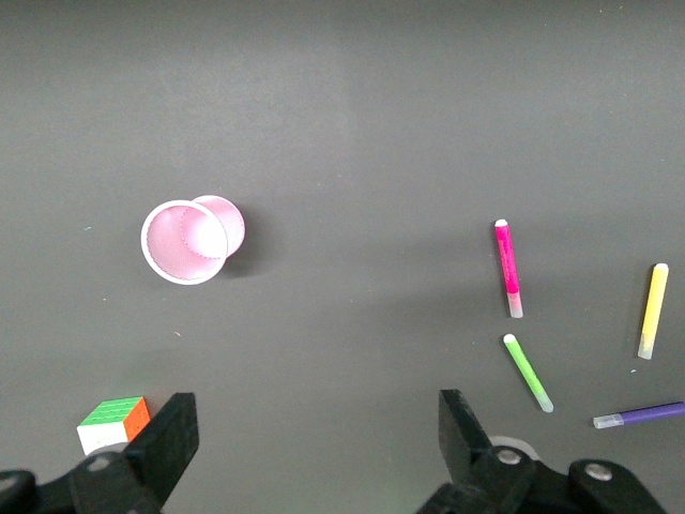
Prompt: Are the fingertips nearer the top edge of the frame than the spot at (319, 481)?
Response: Yes

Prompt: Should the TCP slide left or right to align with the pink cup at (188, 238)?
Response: Left

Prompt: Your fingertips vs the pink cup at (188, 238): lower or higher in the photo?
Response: Lower

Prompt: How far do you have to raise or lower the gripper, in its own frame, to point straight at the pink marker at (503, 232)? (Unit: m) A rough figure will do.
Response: 0.07 meters up

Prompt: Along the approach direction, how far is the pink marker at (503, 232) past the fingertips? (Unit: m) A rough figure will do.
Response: About 0.36 meters

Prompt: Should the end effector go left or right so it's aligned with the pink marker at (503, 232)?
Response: Right

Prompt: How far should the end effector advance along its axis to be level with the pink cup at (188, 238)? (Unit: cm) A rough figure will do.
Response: About 36 centimeters

